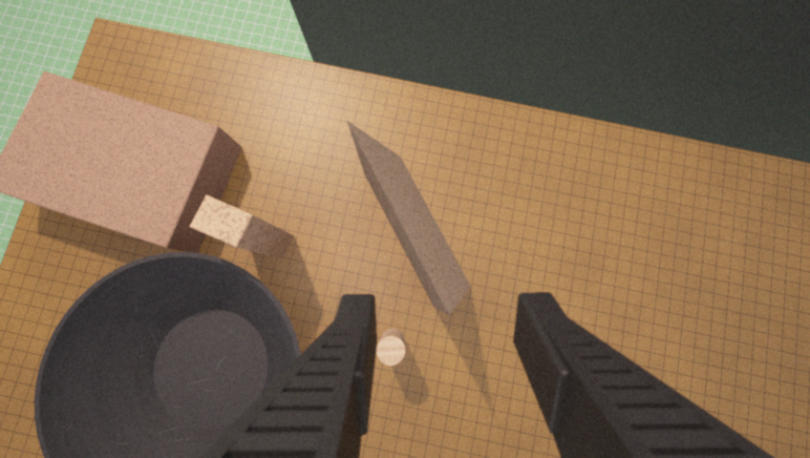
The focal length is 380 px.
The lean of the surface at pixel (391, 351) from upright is 90°.
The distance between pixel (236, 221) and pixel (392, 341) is 13 cm.
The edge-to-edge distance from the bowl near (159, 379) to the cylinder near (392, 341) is 5 cm.
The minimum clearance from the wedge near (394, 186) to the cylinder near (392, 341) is 3 cm.
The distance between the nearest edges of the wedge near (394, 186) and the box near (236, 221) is 8 cm.
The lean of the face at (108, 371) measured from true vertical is 38°.
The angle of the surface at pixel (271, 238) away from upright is 0°.
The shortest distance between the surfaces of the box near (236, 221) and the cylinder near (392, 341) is 11 cm.
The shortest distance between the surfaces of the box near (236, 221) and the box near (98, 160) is 4 cm.
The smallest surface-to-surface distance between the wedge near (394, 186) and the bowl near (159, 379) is 9 cm.
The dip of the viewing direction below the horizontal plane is 81°.
